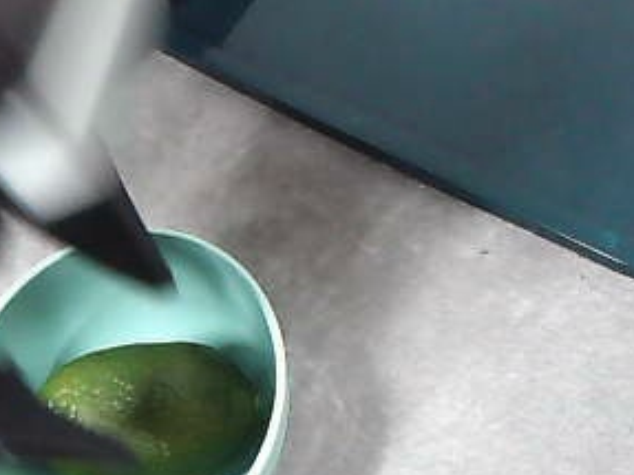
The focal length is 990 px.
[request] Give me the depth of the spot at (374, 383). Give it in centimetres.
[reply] Close to 36.2 centimetres.
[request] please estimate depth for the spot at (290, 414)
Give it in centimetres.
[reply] The depth is 36.4 centimetres.
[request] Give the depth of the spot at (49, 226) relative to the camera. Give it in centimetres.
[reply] Roughly 22.3 centimetres from the viewpoint.
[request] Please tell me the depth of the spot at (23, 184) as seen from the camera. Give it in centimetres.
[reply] That's 19.5 centimetres.
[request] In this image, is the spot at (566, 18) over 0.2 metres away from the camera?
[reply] Yes
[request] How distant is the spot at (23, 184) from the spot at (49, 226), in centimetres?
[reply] Just about 2.9 centimetres.
